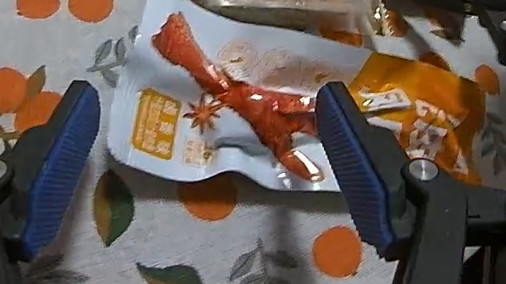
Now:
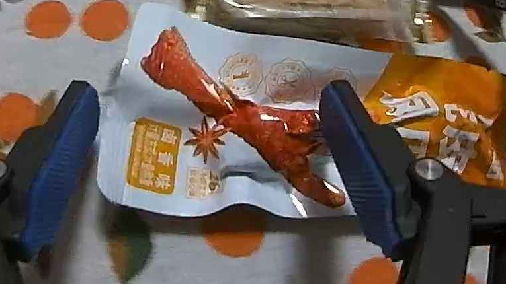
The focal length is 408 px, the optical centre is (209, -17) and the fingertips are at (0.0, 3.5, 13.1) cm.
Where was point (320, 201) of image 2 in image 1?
[302, 175]
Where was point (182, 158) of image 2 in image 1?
[180, 129]
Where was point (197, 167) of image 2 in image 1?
[193, 138]
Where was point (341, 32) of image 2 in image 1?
[307, 22]
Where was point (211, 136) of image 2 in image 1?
[208, 110]
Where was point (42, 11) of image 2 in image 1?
out of view
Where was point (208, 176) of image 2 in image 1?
[203, 146]
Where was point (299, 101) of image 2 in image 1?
[288, 86]
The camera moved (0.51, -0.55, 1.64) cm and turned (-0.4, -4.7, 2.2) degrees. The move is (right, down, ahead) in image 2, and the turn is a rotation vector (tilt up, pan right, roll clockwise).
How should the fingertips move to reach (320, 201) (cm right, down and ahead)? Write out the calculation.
Match in image 1: (302, 175)
Lens distortion: too large to triangulate
Depth by eye ≈ 11.4 cm
Right of the camera ≈ 3.6 cm
Down from the camera ≈ 7.0 cm
Offset = (right, down, depth) - fingertips = (3.6, 7.0, 11.4) - (0.0, 3.5, 13.1) = (3.6, 3.5, -1.7) cm
Would the fingertips close on that exact spot? no
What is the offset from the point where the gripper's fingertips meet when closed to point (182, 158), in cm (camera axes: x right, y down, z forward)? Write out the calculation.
Match in image 1: (180, 129)
Lens distortion: too large to triangulate
Depth by eye ≈ 11.8 cm
Right of the camera ≈ -0.9 cm
Down from the camera ≈ 5.5 cm
Offset = (right, down, depth) - fingertips = (-0.9, 5.5, 11.8) - (0.0, 3.5, 13.1) = (-0.9, 2.0, -1.3) cm
Would the fingertips close on that exact spot? maybe
